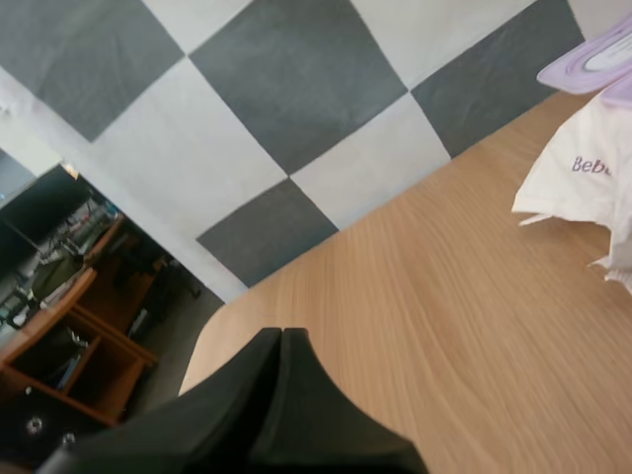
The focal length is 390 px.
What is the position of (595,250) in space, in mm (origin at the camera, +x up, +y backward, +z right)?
(-9, -237, 170)

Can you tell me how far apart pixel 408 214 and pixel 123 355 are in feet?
7.184

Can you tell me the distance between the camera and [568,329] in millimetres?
216

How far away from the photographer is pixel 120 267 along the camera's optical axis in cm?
266.4

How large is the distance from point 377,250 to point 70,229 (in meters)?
2.896

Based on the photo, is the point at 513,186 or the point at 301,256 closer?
the point at 513,186

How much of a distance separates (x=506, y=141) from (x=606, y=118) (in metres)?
0.178

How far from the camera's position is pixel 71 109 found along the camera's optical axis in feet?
1.282

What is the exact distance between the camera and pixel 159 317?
8.635ft

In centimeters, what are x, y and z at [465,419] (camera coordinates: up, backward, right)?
(-10.4, -21.6, 8.1)

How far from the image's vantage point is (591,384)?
0.189 meters

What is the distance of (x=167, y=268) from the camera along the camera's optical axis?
2972 mm

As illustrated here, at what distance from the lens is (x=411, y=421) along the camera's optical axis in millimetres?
235

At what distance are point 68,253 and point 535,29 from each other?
8.466 feet

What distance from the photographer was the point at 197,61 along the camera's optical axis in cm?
37.0

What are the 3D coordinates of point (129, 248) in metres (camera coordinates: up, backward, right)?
(-0.086, -2.702, -1.366)

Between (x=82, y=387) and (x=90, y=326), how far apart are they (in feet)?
1.208

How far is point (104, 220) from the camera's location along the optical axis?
2.703 meters

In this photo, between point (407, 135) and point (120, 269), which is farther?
point (120, 269)

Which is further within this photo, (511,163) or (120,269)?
(120,269)

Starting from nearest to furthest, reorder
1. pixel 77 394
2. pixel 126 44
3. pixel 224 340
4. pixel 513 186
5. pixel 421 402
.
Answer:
pixel 421 402
pixel 513 186
pixel 126 44
pixel 224 340
pixel 77 394

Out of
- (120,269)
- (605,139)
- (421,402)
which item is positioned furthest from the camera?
(120,269)
